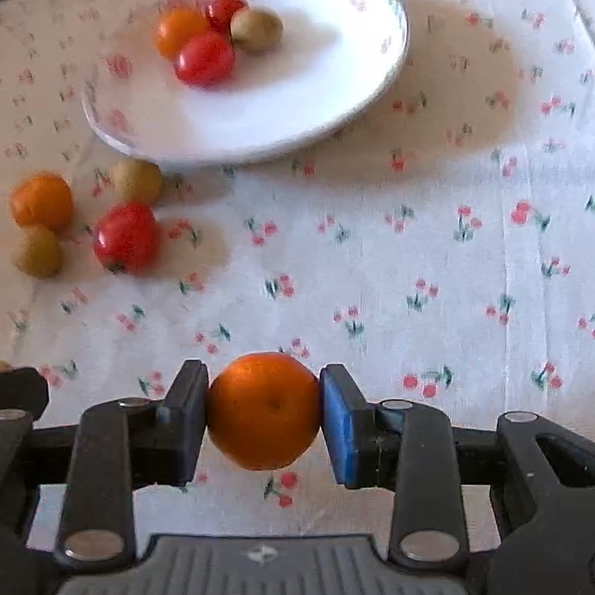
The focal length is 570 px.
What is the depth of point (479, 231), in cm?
24.4
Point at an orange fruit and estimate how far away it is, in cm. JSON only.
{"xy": [261, 408], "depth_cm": 12.7}
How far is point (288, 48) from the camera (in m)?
0.334
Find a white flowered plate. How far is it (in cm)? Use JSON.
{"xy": [342, 48], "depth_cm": 32.1}
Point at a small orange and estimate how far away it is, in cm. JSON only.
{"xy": [180, 24], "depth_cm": 32.9}
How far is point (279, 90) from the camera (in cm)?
31.5
